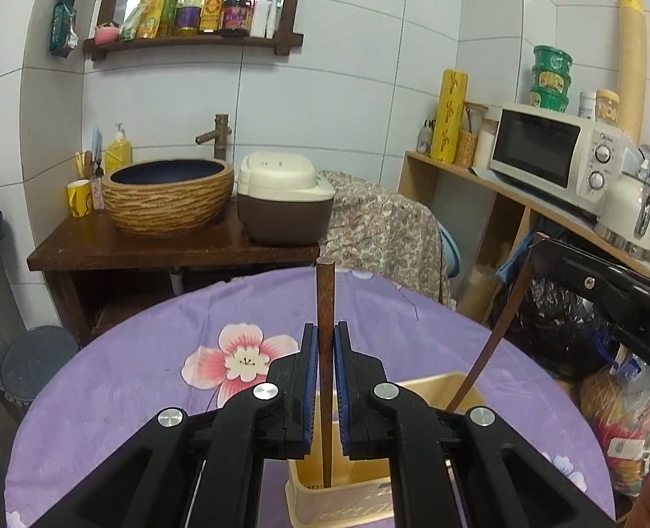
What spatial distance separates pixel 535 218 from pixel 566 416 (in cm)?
55.7

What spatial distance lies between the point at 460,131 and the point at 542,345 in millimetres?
801

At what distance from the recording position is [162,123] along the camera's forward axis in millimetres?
876

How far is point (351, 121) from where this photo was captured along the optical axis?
1085 millimetres

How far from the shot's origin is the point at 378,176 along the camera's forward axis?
123.2cm

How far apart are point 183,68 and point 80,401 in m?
1.00

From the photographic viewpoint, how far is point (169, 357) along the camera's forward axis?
0.37 meters

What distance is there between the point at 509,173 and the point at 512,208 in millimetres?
148

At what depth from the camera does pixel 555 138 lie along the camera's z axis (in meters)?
0.63

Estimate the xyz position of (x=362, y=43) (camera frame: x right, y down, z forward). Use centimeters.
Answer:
(13.9, -82.2, 93.7)

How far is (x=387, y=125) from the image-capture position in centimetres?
113.5

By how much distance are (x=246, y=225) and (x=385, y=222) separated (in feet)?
1.13

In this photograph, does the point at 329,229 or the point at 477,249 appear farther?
the point at 477,249

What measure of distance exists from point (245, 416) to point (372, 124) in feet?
3.98

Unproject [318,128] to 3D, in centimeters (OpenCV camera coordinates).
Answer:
(-2.3, -50.0, 106.4)

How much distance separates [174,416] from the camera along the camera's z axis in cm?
6.7

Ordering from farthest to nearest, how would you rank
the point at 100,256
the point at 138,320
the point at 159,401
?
1. the point at 100,256
2. the point at 138,320
3. the point at 159,401

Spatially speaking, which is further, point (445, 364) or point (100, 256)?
point (100, 256)

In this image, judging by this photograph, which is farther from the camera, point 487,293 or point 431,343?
point 487,293

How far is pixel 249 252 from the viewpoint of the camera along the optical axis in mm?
695

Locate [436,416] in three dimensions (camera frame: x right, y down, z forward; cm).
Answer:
(2.8, 3.8, 6.7)

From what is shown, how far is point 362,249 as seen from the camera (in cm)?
77.8

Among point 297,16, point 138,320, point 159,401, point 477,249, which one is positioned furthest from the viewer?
point 477,249
